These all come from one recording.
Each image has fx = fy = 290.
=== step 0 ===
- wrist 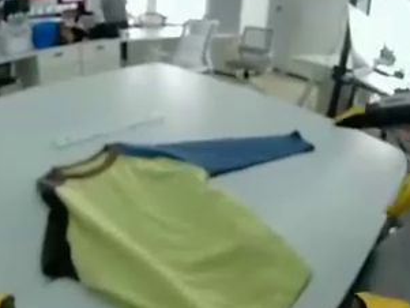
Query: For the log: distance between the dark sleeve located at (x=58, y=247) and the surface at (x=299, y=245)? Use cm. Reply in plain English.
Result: Around 32.1 centimeters, point to point.
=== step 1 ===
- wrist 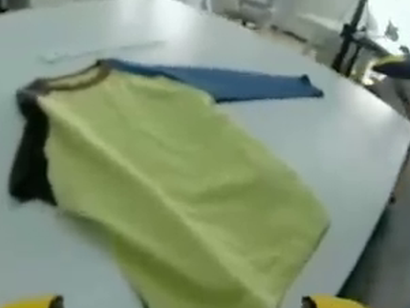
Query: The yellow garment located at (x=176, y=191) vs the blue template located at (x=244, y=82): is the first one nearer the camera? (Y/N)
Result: Y
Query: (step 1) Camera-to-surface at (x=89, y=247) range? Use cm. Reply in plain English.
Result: Around 21.3 centimeters.
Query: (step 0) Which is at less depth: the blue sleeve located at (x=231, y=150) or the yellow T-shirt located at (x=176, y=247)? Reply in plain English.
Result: I'd say the yellow T-shirt.
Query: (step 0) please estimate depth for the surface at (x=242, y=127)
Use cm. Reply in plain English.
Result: 73.3 centimeters.
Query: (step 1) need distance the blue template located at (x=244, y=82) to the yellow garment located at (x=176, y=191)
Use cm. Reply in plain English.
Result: Close to 33.2 centimeters.
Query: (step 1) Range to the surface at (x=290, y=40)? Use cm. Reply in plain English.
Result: It's 473.2 centimeters away.
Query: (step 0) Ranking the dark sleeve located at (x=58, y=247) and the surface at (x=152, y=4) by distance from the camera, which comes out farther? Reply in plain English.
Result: The surface at (x=152, y=4) sits farther back.
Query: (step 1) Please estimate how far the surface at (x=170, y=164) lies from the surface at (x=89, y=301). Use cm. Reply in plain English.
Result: approx 17.1 centimeters
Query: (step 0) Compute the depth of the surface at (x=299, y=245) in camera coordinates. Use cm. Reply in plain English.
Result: 37.6 centimeters or so.
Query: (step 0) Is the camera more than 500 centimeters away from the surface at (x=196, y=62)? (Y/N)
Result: N
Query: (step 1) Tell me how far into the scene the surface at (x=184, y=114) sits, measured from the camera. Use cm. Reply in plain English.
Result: Maybe 38.9 centimeters.
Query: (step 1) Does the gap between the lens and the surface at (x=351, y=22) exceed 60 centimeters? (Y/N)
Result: Y
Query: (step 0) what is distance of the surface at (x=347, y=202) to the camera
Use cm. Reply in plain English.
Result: Roughly 47.7 centimeters from the viewpoint.
